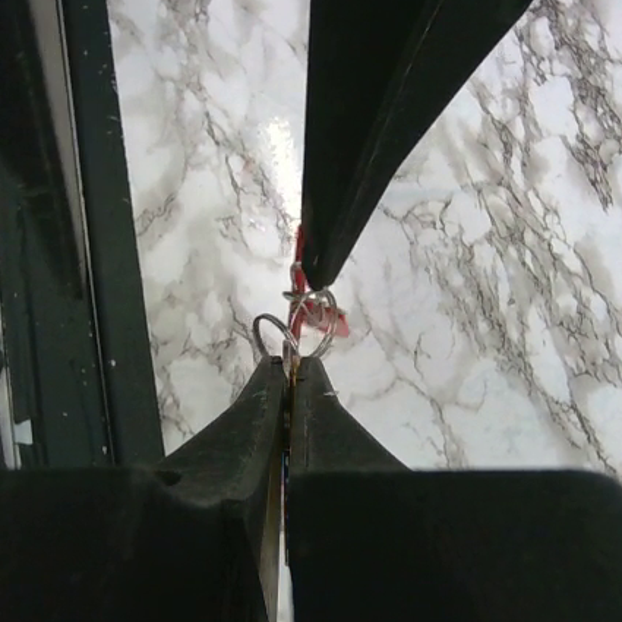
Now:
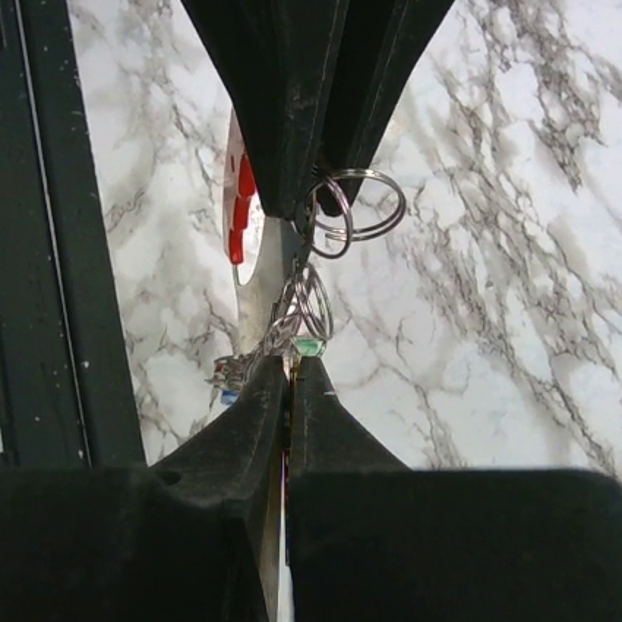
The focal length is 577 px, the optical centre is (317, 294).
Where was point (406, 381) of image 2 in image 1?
[422, 395]
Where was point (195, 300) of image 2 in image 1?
[219, 306]
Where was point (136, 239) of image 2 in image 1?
[165, 244]
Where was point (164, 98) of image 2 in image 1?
[197, 105]
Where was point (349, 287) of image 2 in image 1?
[370, 299]
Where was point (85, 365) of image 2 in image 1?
[112, 363]
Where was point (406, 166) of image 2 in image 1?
[433, 179]
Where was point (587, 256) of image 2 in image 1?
[614, 277]
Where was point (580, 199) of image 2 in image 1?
[610, 218]
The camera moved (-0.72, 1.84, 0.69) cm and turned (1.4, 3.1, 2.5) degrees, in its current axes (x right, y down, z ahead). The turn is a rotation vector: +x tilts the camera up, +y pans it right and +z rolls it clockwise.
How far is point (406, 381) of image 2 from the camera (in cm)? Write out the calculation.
In image 1: (422, 395)
Lens distortion: small
Corrected for the turn = (422, 395) rotated by (-1.4, -3.1, -2.5) degrees = (395, 405)
Parallax in y = 405 − 381 = 24 px
Pixels from centre = 405 − 294 = 111 px
Depth = (focal length × move down − pixels from centre × move ahead) / parallax = (577 × 1.84 − 111 × 0.69) / 24 = (1061.68 − 76.59) / 24 = 985.09 / 24 = 41.0 cm
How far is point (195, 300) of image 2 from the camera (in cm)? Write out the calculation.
In image 1: (219, 306)
Lens distortion: small
Corrected for the turn = (219, 306) rotated by (-1.4, -3.1, -2.5) degrees = (187, 325)
Parallax in y = 325 − 300 = 25 px
Pixels from centre = 325 − 294 = 31 px
Depth = (focal length × move down − pixels from centre × move ahead) / parallax = (577 × 1.84 − 31 × 0.69) / 25 = (1061.68 − 21.39) / 25 = 1040.29 / 25 = 41.6 cm
